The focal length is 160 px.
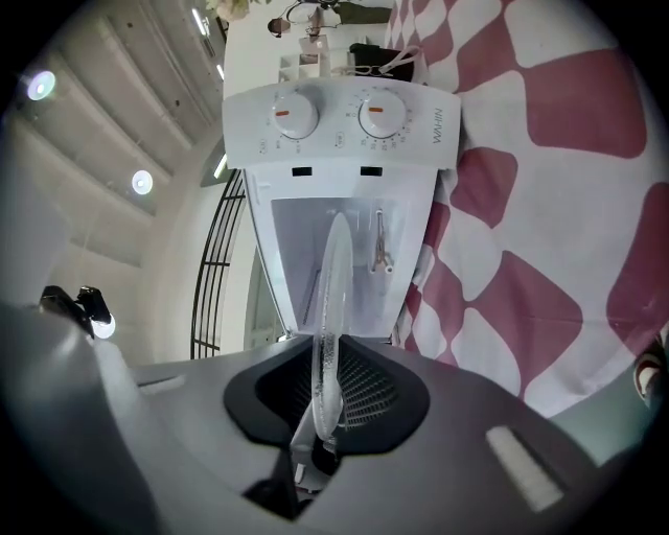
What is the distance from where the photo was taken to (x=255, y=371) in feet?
0.205

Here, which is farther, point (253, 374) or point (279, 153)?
point (279, 153)

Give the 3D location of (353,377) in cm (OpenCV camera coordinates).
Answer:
(1.3, 7.5, 9.2)

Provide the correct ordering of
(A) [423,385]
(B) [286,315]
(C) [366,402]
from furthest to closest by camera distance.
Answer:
1. (B) [286,315]
2. (C) [366,402]
3. (A) [423,385]

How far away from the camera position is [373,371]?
0.076 meters

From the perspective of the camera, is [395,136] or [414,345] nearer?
[395,136]

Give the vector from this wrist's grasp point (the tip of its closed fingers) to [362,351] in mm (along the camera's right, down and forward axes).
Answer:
(24, -1, -20)

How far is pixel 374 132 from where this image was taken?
0.115 m

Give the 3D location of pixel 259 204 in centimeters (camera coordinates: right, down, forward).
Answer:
(-9.3, -7.5, 18.3)

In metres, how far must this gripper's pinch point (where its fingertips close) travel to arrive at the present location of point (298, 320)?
0.229

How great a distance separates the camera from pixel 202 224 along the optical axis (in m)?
2.067

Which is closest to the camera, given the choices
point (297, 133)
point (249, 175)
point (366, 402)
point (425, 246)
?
point (366, 402)

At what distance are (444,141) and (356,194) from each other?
109 millimetres

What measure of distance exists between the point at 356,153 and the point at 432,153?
0.074 m

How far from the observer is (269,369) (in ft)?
0.215

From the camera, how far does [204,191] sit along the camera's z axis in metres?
2.155

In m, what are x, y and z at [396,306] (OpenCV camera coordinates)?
(0.114, 0.078, 0.274)

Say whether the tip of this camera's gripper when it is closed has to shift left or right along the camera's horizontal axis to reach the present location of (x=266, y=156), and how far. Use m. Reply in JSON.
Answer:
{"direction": "left", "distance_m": 0.057}

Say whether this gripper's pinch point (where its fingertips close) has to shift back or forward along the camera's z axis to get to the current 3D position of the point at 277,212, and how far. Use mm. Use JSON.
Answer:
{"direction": "forward", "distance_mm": 93}

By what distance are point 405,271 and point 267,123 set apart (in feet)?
0.819

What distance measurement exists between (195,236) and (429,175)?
2.979 metres

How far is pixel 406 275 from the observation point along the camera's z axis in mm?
235

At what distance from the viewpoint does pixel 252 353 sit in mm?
76

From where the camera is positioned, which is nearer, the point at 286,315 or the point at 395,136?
the point at 395,136

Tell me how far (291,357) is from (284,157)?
161 mm

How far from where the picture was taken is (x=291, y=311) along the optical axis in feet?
0.946

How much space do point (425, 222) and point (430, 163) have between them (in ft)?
0.254
